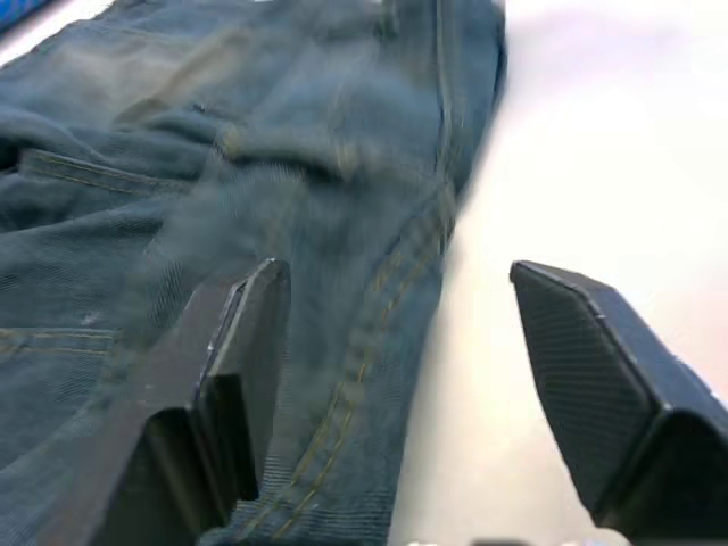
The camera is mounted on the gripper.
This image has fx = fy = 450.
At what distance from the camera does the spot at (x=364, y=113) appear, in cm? 21.1 centimeters
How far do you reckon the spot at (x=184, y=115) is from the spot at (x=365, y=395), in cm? 21.0 centimeters
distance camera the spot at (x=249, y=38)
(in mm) 327 millimeters
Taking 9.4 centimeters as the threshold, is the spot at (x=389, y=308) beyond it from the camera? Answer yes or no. Yes
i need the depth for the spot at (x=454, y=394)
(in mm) 143 millimeters
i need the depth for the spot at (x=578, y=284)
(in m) 0.075 meters
